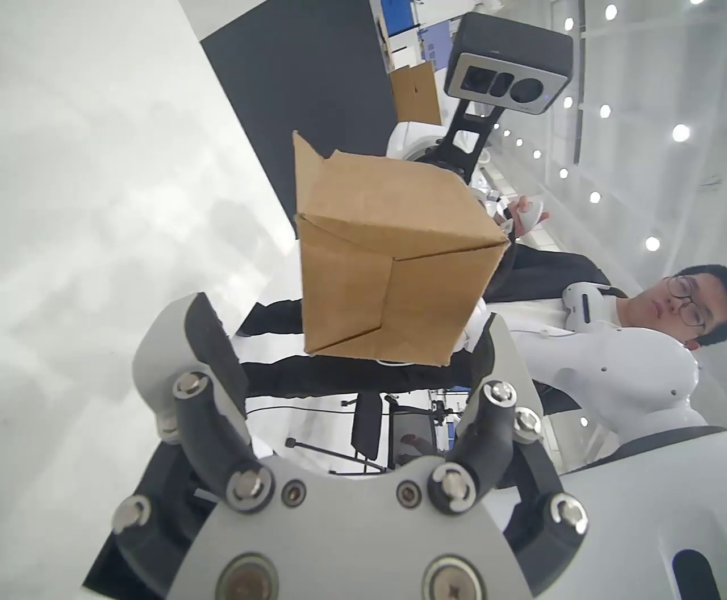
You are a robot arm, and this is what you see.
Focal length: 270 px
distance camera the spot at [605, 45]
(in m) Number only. 3.58
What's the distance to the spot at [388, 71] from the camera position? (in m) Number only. 0.80
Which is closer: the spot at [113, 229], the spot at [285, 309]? spot at [113, 229]
